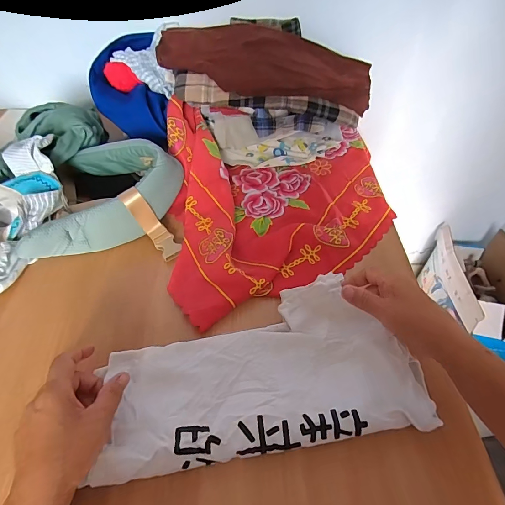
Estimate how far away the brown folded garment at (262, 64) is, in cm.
60.4
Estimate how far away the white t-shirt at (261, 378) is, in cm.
36.0
